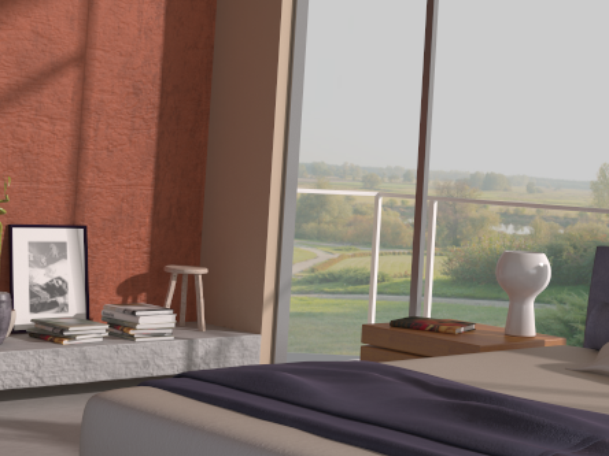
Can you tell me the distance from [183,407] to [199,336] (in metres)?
3.45

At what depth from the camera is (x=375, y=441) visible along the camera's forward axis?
2.77 metres

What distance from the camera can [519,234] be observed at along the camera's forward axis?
78.8 feet

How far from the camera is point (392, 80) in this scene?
23712 mm

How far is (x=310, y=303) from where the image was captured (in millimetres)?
23831

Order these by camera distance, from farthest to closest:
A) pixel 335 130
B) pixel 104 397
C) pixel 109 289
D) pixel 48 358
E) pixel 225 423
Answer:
pixel 335 130, pixel 109 289, pixel 48 358, pixel 104 397, pixel 225 423

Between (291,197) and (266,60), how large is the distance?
0.78 meters

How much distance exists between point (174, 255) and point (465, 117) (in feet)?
57.0

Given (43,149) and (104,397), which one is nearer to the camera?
(104,397)

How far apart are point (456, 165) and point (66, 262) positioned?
1792 centimetres

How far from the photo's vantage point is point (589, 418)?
124 inches

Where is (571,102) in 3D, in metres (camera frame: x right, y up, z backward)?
(5.31, 2.51, -23.95)

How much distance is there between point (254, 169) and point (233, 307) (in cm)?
79

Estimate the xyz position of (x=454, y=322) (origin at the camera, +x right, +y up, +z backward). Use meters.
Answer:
(0.63, -0.39, -5.10)

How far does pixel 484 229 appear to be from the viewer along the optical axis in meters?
24.0

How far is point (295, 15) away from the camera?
22.1 ft

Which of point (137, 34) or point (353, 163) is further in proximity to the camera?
point (353, 163)

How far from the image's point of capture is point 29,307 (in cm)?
634

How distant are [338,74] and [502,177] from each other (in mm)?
3839

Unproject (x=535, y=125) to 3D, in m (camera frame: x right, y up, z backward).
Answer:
(4.59, 2.04, -23.93)

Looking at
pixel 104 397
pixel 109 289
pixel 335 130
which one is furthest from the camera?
pixel 335 130

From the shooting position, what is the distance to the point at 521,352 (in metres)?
4.47
